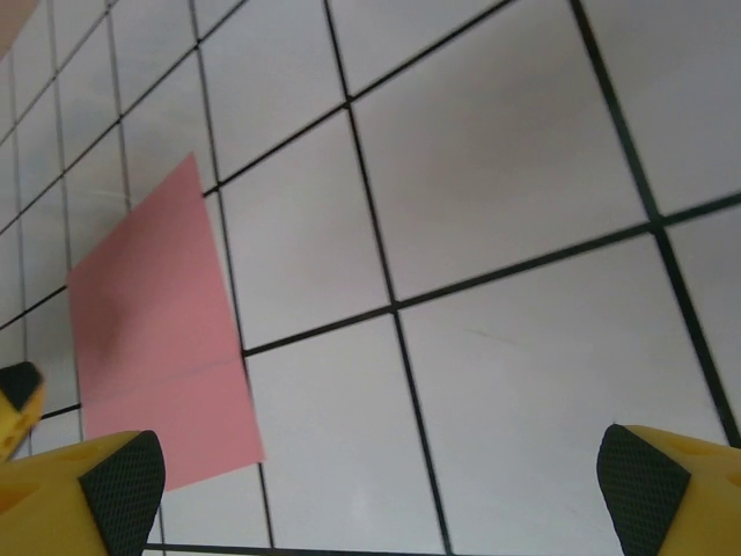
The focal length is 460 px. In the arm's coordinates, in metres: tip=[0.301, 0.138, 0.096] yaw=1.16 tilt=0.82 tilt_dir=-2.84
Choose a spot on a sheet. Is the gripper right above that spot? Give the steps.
Sheet: at (156, 349)
Spot straight below the gripper: (519, 401)
Offset right in the image ≈ -0.233 m
Offset up in the image ≈ 0.020 m
Image right, in the arm's axes = (cos(yaw), sin(yaw)) = (cos(1.16), sin(1.16)) = (0.399, 0.917)
Image up, in the arm's axes = (-sin(yaw), cos(yaw)) = (-0.917, 0.399)
Move = offset right × image right + offset up × image up = -0.233 × (0.399, 0.917) + 0.020 × (-0.917, 0.399) = (-0.111, -0.206) m
New position = tip + move = (0.301, 0.138) + (-0.111, -0.206) = (0.190, -0.068) m
Distance to move = √((-0.111)² + (-0.206)²) = 0.234 m
Lined up (within 0.02 m)? 0.234 ≥ 0.02, so no
